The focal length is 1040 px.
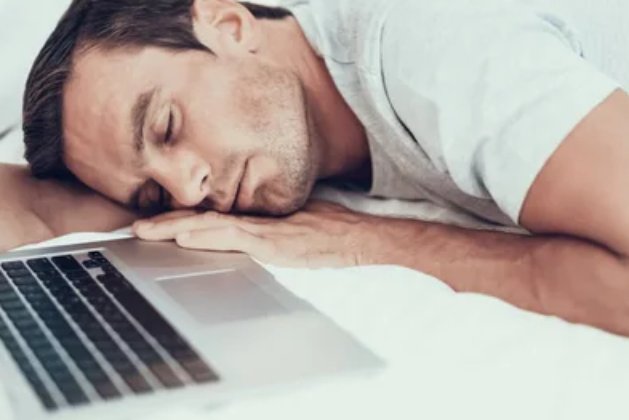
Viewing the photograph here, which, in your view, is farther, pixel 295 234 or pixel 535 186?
pixel 295 234

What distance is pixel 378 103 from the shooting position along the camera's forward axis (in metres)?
1.04

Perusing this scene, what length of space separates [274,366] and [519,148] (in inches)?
11.6

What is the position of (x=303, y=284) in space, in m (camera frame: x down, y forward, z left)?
(0.07, 0.98, 0.01)

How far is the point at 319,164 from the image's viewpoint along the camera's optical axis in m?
1.24

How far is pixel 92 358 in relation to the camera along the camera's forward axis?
75 centimetres

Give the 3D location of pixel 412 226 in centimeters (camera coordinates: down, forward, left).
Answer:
(2, 112, -11)

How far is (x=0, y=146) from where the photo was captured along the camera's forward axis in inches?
57.1

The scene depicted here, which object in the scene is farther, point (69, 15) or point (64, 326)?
point (69, 15)

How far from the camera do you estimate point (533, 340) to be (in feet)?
2.67

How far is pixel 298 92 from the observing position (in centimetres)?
118

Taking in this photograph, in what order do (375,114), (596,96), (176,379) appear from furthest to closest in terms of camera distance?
(375,114) → (596,96) → (176,379)

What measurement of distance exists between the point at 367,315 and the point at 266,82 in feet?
1.24

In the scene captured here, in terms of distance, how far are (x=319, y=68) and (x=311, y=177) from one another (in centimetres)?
13

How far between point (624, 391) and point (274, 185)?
1.75ft

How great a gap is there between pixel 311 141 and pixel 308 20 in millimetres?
146

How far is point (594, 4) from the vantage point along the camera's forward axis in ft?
3.59

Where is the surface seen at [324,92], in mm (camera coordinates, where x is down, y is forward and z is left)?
(-138, 1214, -11)

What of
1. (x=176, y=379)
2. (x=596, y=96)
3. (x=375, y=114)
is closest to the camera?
(x=176, y=379)

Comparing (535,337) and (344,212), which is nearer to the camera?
(535,337)

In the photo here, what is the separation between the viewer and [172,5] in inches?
48.9

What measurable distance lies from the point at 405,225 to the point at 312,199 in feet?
0.71

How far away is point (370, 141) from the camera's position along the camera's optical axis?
46.5 inches
